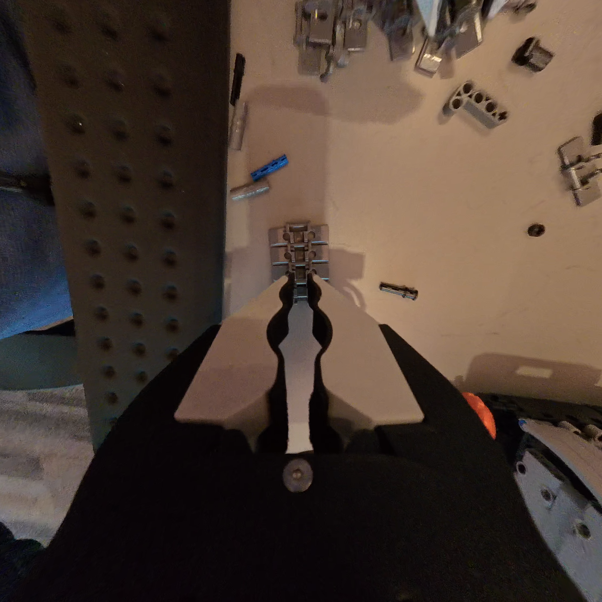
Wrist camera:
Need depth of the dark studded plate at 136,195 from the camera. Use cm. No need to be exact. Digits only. 14
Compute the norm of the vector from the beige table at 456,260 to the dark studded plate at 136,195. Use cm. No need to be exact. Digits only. 20
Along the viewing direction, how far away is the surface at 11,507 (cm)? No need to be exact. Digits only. 137
